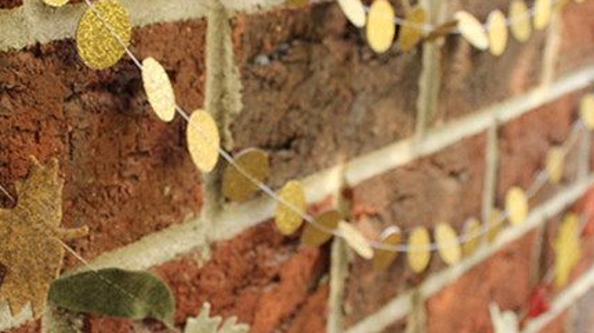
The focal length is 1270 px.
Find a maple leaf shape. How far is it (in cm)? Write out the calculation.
Position in the image: (26, 239)
Endpoints: (11, 314), (53, 159)
Apparent size = sqrt((53 - 11)^2 + (314 - 159)^2) = 161 px
Physical size: about 4.3 cm
Depth = focal length * physical size / apparent size = 1270 * 4.3 / 161 = 33.9 cm
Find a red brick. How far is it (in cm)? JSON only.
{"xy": [7, 131], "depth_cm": 33.6}
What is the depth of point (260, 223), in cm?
43.3
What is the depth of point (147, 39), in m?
0.37
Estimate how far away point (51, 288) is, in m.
0.36
